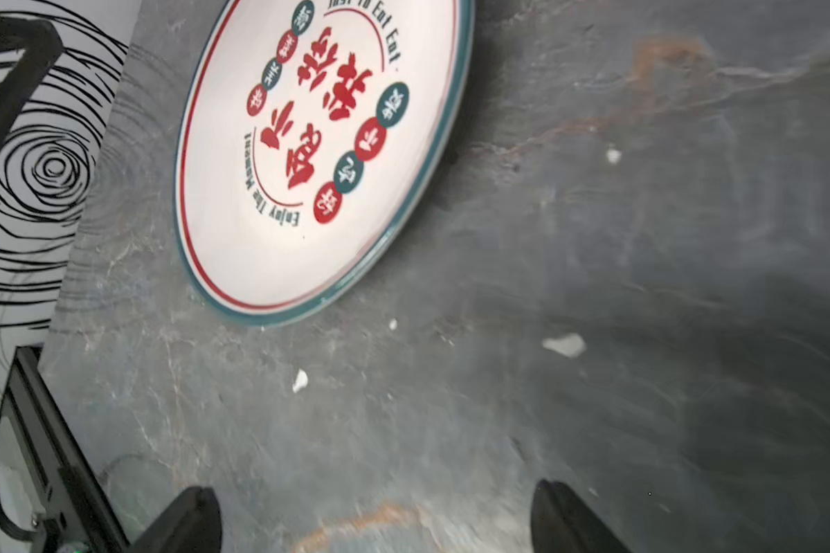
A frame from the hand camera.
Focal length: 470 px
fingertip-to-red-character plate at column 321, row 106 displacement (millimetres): left 28; up 42; forward 168
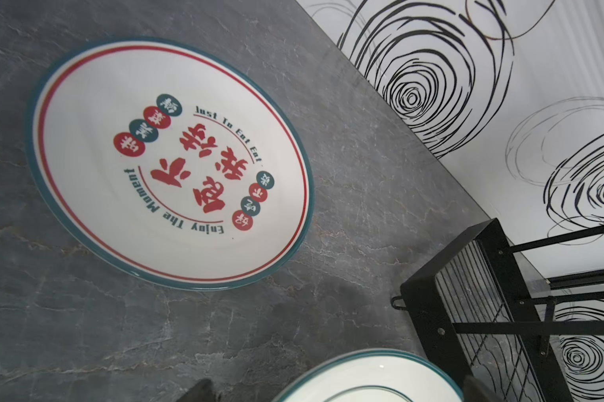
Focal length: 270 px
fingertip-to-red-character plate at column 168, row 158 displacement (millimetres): left 141; up 44; forward 157
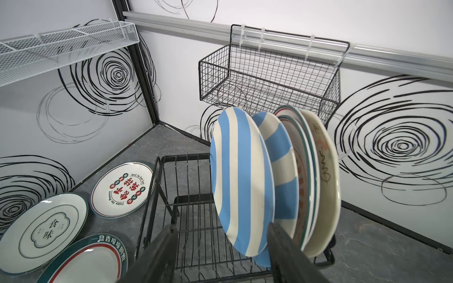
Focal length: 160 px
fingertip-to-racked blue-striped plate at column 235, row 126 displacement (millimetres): right 15; up 14; forward 126
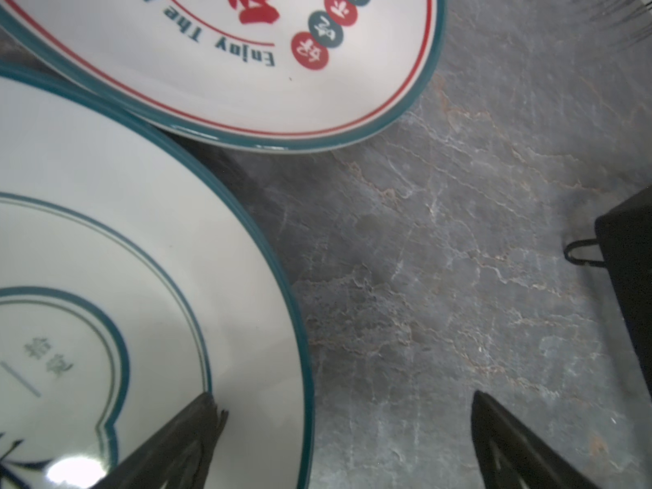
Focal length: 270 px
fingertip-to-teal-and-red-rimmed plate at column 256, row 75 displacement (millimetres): left 39; up 97; forward 77
